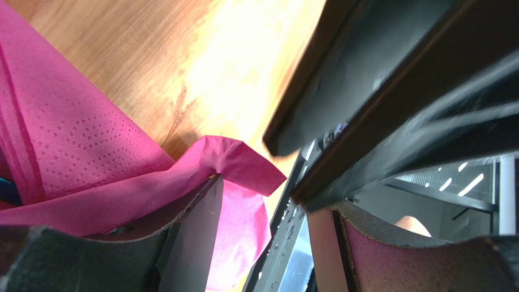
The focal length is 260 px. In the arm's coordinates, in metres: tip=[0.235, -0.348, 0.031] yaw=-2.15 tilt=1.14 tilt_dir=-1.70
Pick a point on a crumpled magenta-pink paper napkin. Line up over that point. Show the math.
Crumpled magenta-pink paper napkin: at (73, 158)
Going straight down, the gripper lands at: (261, 182)
Error right in the image ≈ -0.079 m
Error up in the image ≈ 0.050 m
Image right, in the arm's axes = (cos(yaw), sin(yaw)) = (cos(-2.15), sin(-2.15)) = (-0.547, -0.837)
Image up, in the arm's axes = (-sin(yaw), cos(yaw)) = (0.837, -0.547)
Move = error right × image right + error up × image up = -0.079 × (-0.547, -0.837) + 0.050 × (0.837, -0.547) = (0.085, 0.039) m
New position = tip + move = (0.235, -0.348) + (0.085, 0.039) = (0.320, -0.309) m
Length of the move = √(0.085² + 0.039²) = 0.094 m
Lined up already (within 0.02 m)? 0.094 ≥ 0.02, so no
